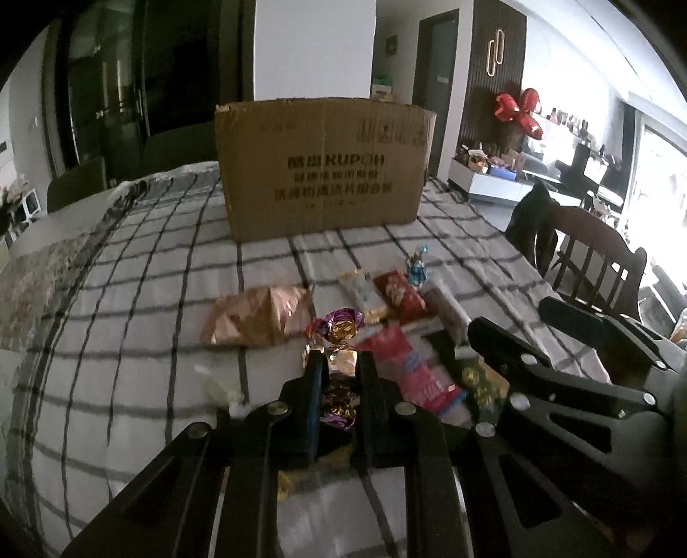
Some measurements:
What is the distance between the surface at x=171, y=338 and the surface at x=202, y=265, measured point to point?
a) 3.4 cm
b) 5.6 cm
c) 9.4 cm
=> c
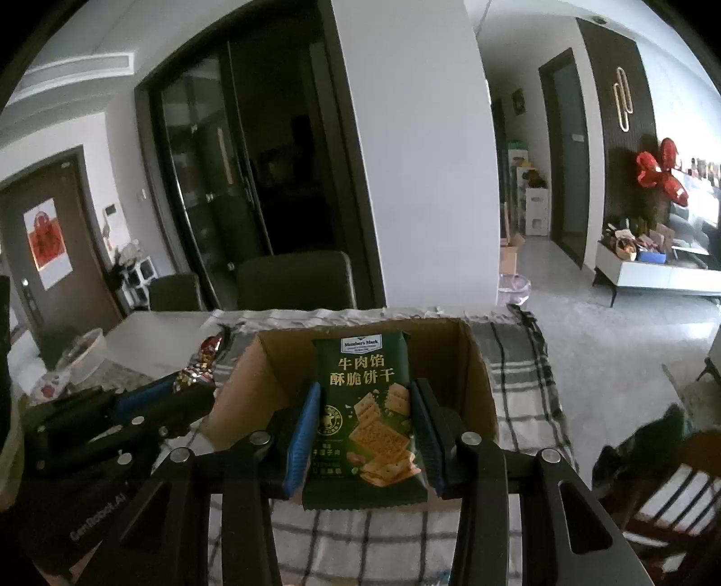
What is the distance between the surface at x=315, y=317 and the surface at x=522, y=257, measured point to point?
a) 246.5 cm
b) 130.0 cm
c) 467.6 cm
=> a
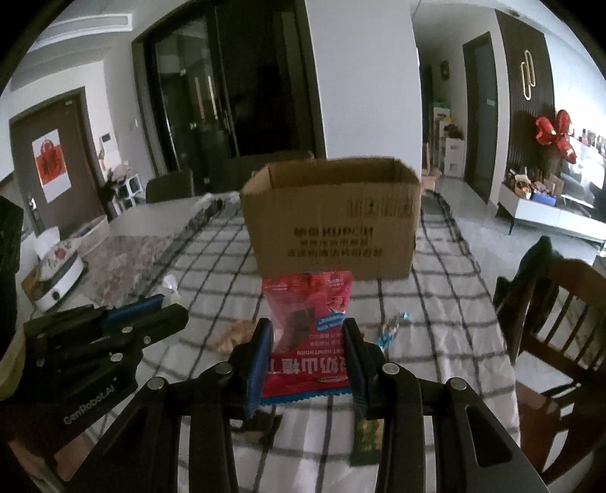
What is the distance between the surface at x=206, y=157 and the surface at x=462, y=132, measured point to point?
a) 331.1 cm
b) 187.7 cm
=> a
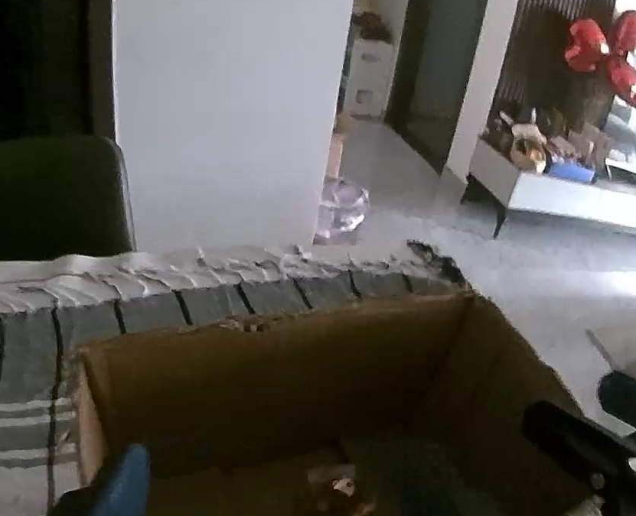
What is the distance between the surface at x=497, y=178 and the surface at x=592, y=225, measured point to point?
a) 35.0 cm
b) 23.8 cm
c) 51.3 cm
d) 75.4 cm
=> d
